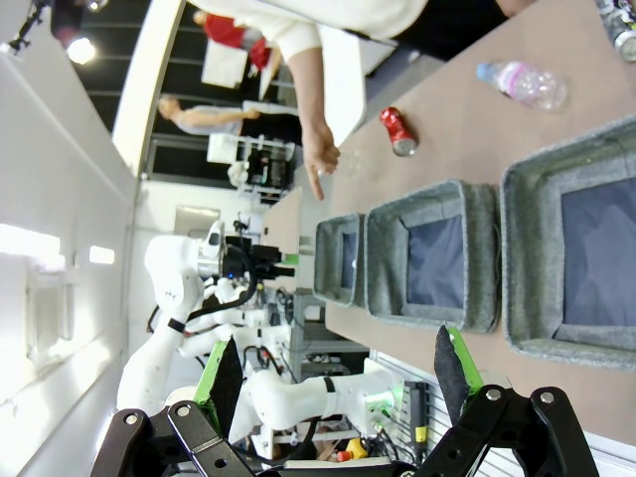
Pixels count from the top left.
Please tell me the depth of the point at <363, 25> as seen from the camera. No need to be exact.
64 centimeters
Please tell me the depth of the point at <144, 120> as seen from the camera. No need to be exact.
473 centimeters
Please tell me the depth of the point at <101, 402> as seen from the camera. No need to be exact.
350 centimeters
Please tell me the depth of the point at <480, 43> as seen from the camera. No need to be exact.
53 centimeters
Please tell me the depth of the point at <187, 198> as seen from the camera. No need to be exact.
585 centimeters
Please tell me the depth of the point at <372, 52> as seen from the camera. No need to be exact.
245 centimeters
